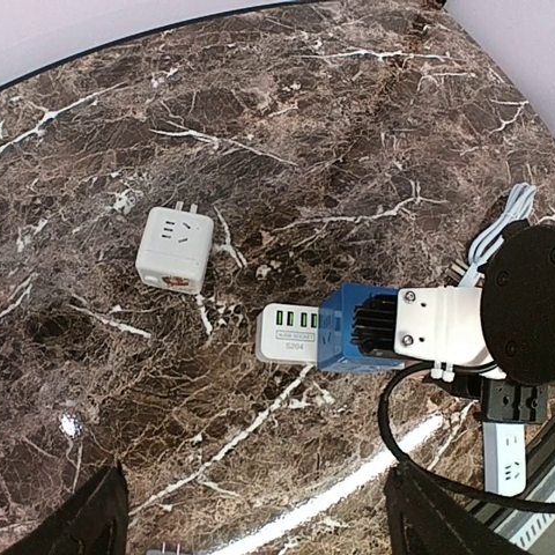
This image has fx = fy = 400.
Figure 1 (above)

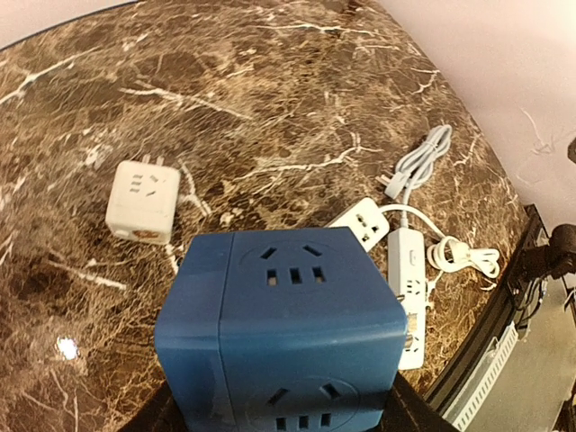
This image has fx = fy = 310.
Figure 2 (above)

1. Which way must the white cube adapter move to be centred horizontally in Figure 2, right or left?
Right.
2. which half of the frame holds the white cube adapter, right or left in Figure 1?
Left.
